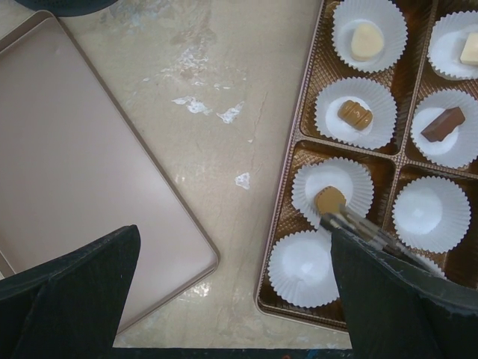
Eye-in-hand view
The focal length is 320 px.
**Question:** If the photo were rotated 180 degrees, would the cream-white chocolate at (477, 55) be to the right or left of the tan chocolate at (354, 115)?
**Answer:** left

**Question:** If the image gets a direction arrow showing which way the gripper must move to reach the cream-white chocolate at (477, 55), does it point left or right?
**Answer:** right

